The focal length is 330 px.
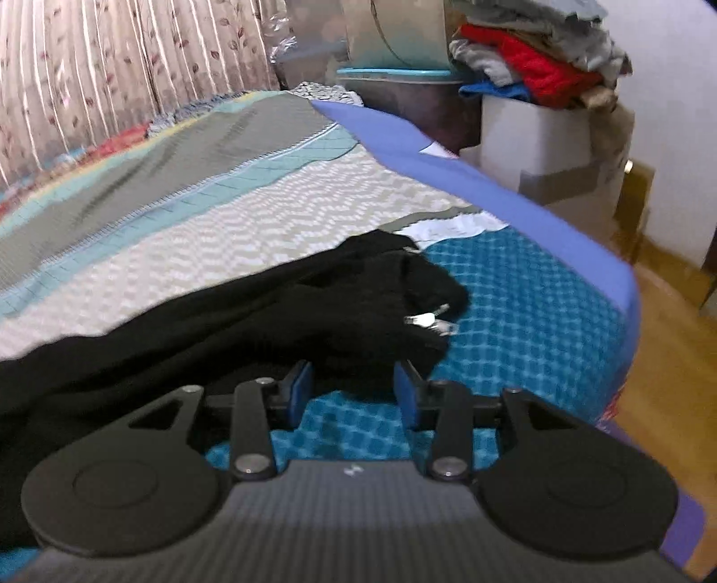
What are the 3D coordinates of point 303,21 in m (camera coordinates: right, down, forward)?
(-0.202, -1.105, 1.058)

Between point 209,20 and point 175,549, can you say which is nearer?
point 175,549

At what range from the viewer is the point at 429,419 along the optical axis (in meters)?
0.090

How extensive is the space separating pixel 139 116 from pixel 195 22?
17.88 inches

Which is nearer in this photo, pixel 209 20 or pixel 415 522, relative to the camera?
pixel 415 522

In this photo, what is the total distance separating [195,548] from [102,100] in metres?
1.523

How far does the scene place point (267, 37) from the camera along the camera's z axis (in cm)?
110.4

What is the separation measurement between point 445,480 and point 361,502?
0.017 meters

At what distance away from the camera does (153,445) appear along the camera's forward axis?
56mm

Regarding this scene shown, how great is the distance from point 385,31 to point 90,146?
3.963 feet

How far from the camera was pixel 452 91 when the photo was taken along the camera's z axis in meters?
0.583

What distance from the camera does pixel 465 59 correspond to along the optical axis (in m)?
0.508

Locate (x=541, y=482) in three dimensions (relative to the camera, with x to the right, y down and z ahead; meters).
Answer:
(0.035, 0.036, 0.047)

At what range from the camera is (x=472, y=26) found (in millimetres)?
460

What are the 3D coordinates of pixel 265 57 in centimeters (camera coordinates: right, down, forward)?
(-36.9, -99.2, 116.3)

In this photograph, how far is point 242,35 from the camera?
105.4 centimetres

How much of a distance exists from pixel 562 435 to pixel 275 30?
1584 millimetres

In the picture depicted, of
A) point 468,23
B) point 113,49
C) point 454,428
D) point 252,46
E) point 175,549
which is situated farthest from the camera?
point 252,46

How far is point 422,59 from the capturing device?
596 millimetres

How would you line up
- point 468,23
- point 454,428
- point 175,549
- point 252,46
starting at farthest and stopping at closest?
1. point 252,46
2. point 468,23
3. point 454,428
4. point 175,549

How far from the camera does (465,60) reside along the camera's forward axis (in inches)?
20.13

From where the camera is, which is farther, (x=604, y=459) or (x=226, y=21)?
(x=226, y=21)

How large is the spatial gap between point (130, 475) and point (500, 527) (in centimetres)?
6.5
